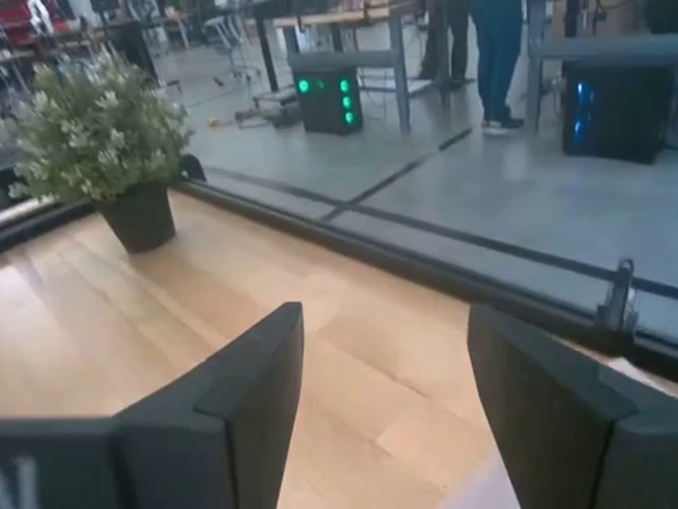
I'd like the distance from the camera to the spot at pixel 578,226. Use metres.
1.907 metres
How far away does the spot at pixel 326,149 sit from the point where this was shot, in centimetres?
329.0 centimetres
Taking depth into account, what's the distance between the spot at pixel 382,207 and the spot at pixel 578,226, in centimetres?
93.0 centimetres
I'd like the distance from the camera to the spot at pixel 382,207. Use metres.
2.388 metres
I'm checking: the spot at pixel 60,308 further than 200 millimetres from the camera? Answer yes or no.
Yes
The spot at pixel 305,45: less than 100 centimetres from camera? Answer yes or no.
No
